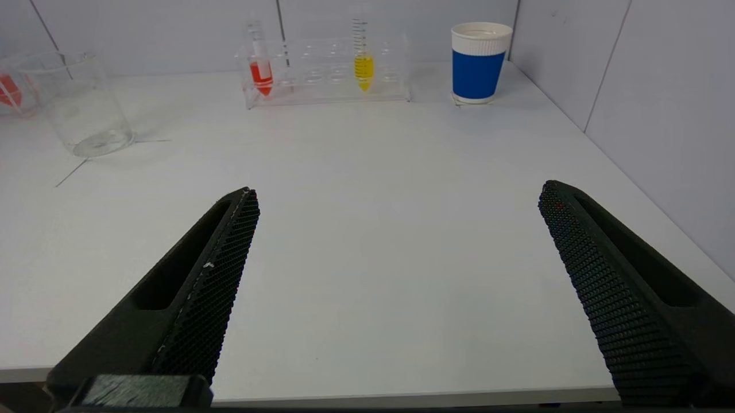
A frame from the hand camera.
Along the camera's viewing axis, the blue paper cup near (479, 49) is 463 millimetres out.
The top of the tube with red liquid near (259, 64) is 80 millimetres above the table.
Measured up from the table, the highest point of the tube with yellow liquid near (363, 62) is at 99 millimetres.
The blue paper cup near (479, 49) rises 91 millimetres from the table.
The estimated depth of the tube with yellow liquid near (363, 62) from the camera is 509 millimetres.
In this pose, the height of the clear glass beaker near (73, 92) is 103 millimetres.
